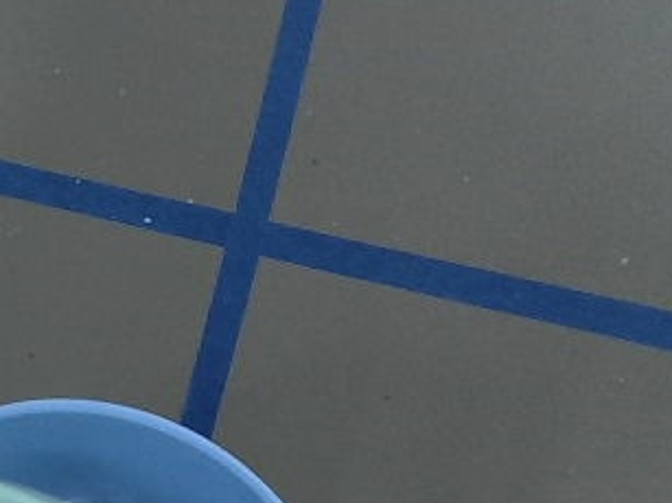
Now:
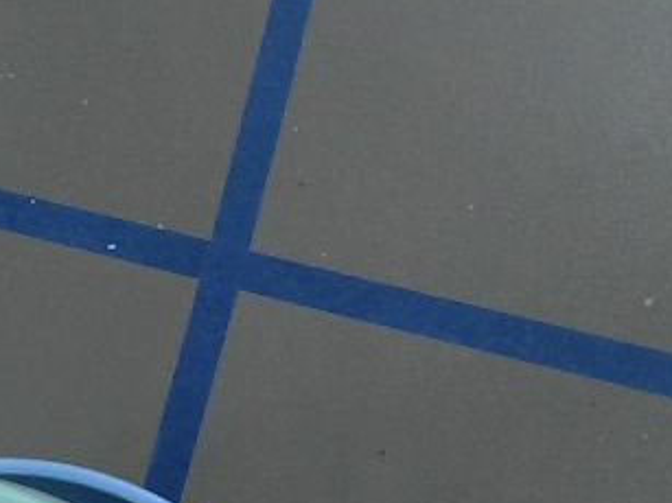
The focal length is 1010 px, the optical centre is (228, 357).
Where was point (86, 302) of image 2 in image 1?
[126, 269]
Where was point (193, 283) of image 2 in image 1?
[220, 251]
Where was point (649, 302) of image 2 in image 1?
[625, 261]
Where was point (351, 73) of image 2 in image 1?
[358, 61]
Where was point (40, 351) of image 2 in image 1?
[86, 312]
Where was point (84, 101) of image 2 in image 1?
[121, 91]
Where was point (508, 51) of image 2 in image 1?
[499, 38]
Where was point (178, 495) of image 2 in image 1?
[209, 433]
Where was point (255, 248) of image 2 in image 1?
[273, 218]
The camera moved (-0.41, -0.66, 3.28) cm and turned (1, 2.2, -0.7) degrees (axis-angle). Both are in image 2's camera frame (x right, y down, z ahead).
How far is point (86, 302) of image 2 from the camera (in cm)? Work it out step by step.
Match in image 1: (126, 269)
Lens distortion: small
With the camera's turn undone = (126, 269) rotated by (-1, -2.2, 0.7) degrees = (88, 285)
Disparity in y = 285 - 302 = -17 px
Pixels from centre = 285 - 357 = -72 px
Depth = (focal length · move down - pixels from centre · move ahead) / disparity = (1010 · (-0.66) - (-72) · 3.28) / (-17) = (-666.6 - (-236.16)) / (-17) = -430.44 / (-17) = 25.3 cm
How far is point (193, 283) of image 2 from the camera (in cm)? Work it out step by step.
Match in image 1: (220, 251)
Lens distortion: small
With the camera's turn undone = (220, 251) rotated by (-1, -2.2, 0.7) degrees = (182, 268)
Disparity in y = 268 - 283 = -15 px
Pixels from centre = 268 - 357 = -89 px
Depth = (focal length · move down - pixels from centre · move ahead) / disparity = (1010 · (-0.66) - (-89) · 3.28) / (-15) = (-666.6 - (-291.92)) / (-15) = -374.68 / (-15) = 25.0 cm
